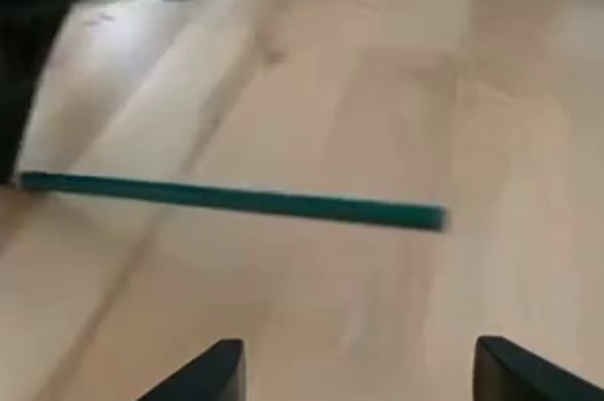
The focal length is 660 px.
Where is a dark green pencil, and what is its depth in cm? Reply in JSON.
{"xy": [394, 215], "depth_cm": 22.9}
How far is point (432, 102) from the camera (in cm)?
28.2
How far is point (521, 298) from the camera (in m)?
0.201
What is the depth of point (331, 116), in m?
0.275
